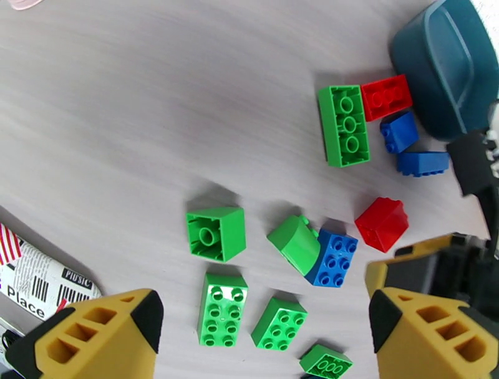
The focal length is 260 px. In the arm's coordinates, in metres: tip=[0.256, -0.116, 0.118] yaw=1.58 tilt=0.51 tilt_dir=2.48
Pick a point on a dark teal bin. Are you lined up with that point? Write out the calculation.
Dark teal bin: pixel (446, 68)
Spot straight below the gripper: (217, 248)
Gap right in the image ≈ 0.329 m
Gap up in the image ≈ 0.204 m
Image right, in the arm's axes = (cos(yaw), sin(yaw)) = (cos(1.58), sin(1.58)) = (-0.009, 1.000)
Image up, in the arm's axes = (-sin(yaw), cos(yaw)) = (-1.000, -0.009)
Move = gap right · image right + gap up · image up = 0.329 · (-0.009, 1.000) + 0.204 · (-1.000, -0.009) = (-0.207, 0.327) m
New position = tip + move = (0.256, -0.116) + (-0.207, 0.327) = (0.049, 0.211) m
Length of the move = √((-0.207)² + 0.327²) = 0.387 m
Lined up (within 0.02 m)? 0.387 ≥ 0.02, so no
